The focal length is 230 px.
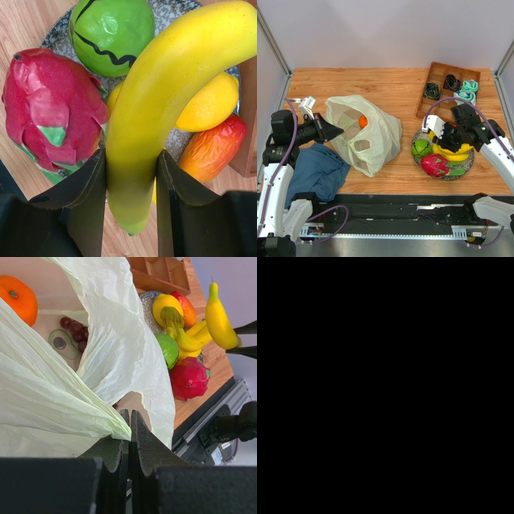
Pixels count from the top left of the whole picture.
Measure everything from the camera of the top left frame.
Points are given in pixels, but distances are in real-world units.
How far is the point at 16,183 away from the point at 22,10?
8.36 inches

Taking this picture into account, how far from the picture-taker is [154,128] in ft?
0.358

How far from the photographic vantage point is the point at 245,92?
0.308 metres

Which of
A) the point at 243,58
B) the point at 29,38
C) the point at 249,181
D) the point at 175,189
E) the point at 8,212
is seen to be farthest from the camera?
the point at 249,181

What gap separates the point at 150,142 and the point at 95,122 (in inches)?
4.05

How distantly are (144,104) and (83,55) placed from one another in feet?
0.404

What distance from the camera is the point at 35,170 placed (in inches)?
12.07

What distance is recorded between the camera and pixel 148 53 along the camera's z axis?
0.323 feet

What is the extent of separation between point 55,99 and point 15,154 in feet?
0.513

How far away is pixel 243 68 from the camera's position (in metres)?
0.309

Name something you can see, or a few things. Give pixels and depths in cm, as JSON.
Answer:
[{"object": "yellow banana", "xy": [161, 102], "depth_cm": 10.2}, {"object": "lemon", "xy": [210, 104], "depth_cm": 24.9}, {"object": "orange-red fruit", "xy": [213, 150], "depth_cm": 28.5}]

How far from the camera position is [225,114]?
257 mm

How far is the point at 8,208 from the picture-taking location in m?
0.039

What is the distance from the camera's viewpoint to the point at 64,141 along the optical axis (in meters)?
0.194

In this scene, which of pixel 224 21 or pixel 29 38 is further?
pixel 29 38

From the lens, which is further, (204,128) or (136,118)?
(204,128)

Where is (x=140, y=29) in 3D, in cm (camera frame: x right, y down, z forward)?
(1.0, -8.4, 19.3)

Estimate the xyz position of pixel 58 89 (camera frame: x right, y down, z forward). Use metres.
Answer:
(-0.054, -0.030, 0.178)
